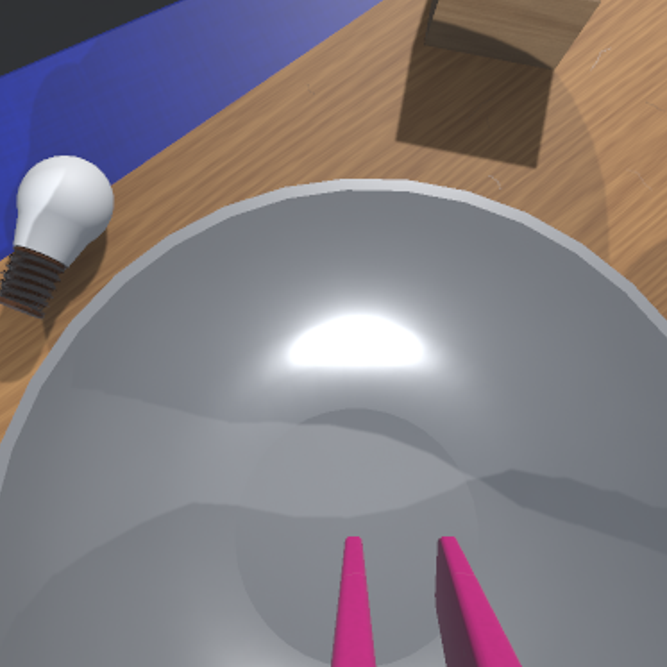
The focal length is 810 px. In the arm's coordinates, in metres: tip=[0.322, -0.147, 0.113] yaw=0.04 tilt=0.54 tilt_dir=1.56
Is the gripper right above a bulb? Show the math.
Bulb: pixel (52, 227)
Where the gripper would land: (337, 508)
Offset right in the image: about -0.083 m
Offset up in the image: about 0.079 m
Image right, in the arm's axes = (cos(yaw), sin(yaw)) = (cos(0.04), sin(0.04)) = (0.999, 0.040)
Image up, in the arm's axes = (-sin(yaw), cos(yaw)) = (-0.040, 0.999)
Move = offset right * image right + offset up * image up = -0.083 * (0.999, 0.040) + 0.079 * (-0.040, 0.999) = (-0.086, 0.076) m
Target = tip + move = (0.322, -0.147) + (-0.086, 0.076) = (0.236, -0.071) m
Length of the move = sqrt((-0.086)^2 + 0.076^2) = 0.115 m
Lined up (within 0.02 m)? 0.115 >= 0.02, so no
